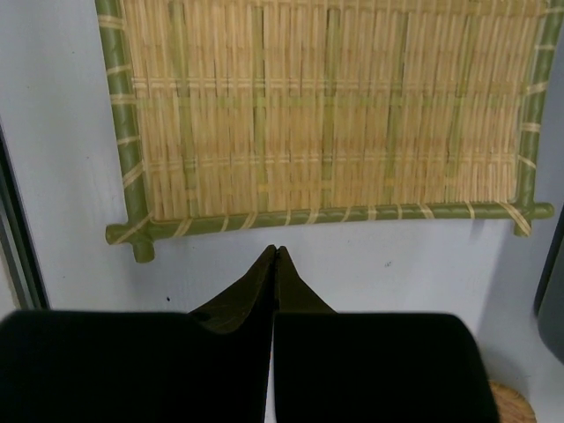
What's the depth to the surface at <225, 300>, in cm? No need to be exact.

Approximately 9 centimeters

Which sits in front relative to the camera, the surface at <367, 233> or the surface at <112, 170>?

The surface at <112, 170>

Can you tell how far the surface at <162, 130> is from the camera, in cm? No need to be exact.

Approximately 15 centimeters

